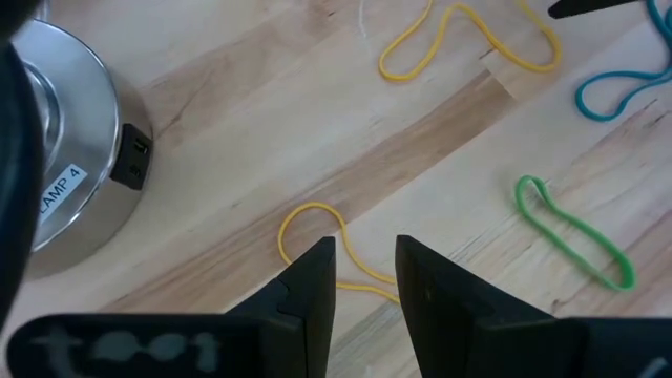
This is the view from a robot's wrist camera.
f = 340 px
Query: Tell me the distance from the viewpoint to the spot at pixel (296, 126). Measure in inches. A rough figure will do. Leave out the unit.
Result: 8
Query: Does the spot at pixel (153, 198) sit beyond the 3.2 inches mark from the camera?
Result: yes
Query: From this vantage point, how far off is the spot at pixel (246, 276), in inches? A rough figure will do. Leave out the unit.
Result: 7
